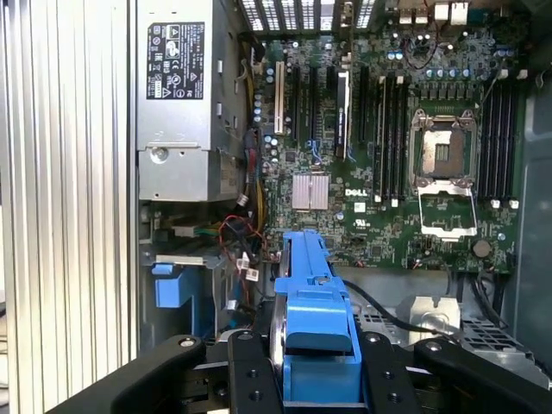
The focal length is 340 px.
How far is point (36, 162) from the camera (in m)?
0.50
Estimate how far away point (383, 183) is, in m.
0.42
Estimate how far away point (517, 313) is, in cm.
41.0
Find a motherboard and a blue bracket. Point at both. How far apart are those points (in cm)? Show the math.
Motherboard: at (390, 125), depth: about 41.6 cm
Blue bracket: at (319, 319), depth: about 10.0 cm
Gap in the image plane: about 18.7 cm
Depth gap = 41.6 - 10.0 = 31.6 cm
Straight-line distance = sqrt(gap in the image plane^2 + depth gap^2) = sqrt(18.7^2 + 31.6^2) = 36.7 cm
